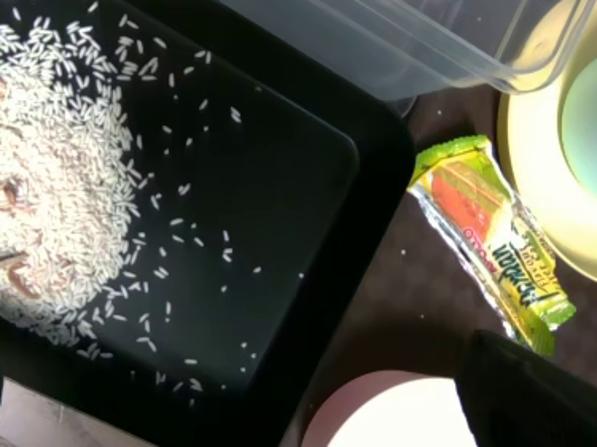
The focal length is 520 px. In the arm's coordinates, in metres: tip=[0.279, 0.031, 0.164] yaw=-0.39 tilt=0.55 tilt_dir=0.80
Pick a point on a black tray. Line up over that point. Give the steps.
Black tray: pixel (269, 209)
Going straight down, the gripper lands at: (145, 259)
Error right in the picture ≈ 0.065 m
Error up in the picture ≈ 0.026 m
Picture right, in the arm's axes = (cos(yaw), sin(yaw)) = (cos(-0.39), sin(-0.39)) = (0.925, -0.380)
Picture up, in the arm's axes = (-sin(yaw), cos(yaw)) = (0.380, 0.925)
Move = error right × picture right + error up × picture up = 0.065 × (0.925, -0.380) + 0.026 × (0.380, 0.925) = (0.070, -0.001) m
Goal = tip + move = (0.279, 0.031) + (0.070, -0.001) = (0.349, 0.030) m
Distance to move = √(0.070² + (-0.001)²) = 0.070 m
Lined up to begin with (within 0.02 m)? 0.070 ≥ 0.02, so no
